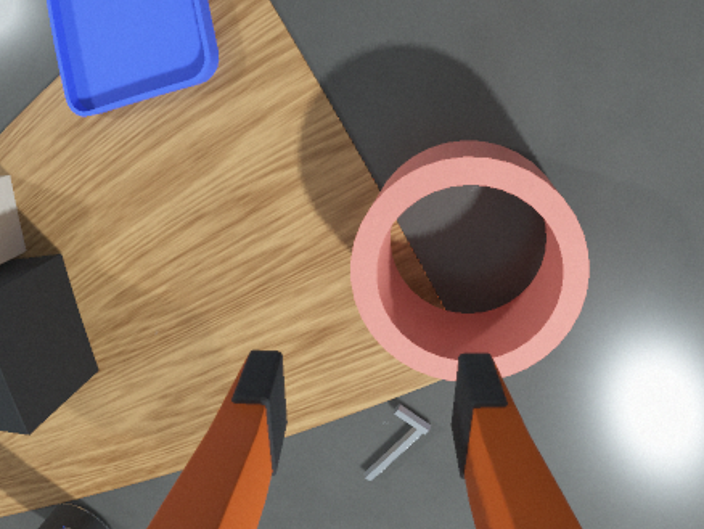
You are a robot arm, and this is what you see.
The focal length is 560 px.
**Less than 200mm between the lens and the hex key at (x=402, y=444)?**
no

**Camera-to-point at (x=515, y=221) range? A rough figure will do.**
258mm

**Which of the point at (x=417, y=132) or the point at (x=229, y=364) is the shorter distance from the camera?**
the point at (x=417, y=132)

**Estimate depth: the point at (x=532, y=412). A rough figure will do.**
292mm

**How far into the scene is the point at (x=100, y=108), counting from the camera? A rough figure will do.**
264mm

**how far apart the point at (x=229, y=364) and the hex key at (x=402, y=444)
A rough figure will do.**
110mm

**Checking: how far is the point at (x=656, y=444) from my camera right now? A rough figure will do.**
286mm

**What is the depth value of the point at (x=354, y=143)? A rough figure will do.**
260mm

